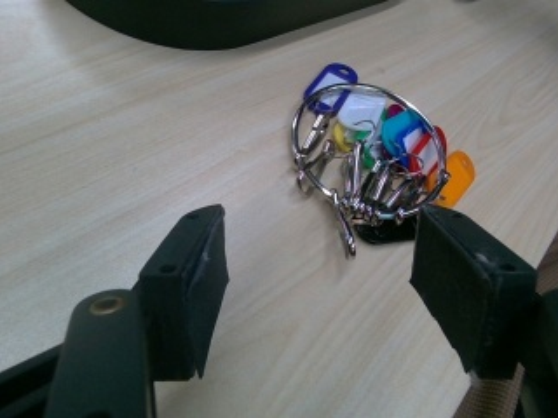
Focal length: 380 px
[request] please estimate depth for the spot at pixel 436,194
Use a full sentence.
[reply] Seen from the camera, the spot at pixel 436,194 lies at a depth of 20.0 centimeters.
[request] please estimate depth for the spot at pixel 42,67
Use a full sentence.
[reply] The distance from the camera to the spot at pixel 42,67 is 16.7 centimeters.
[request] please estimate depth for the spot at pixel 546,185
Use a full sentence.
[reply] From the lens, the spot at pixel 546,185 is about 25.1 centimeters away.
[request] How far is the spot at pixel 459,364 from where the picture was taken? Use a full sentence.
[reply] The camera sees the spot at pixel 459,364 at a depth of 16.5 centimeters.
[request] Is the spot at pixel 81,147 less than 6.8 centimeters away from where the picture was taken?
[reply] no
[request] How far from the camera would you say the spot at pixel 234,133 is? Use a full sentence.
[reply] The camera sees the spot at pixel 234,133 at a depth of 18.5 centimeters.
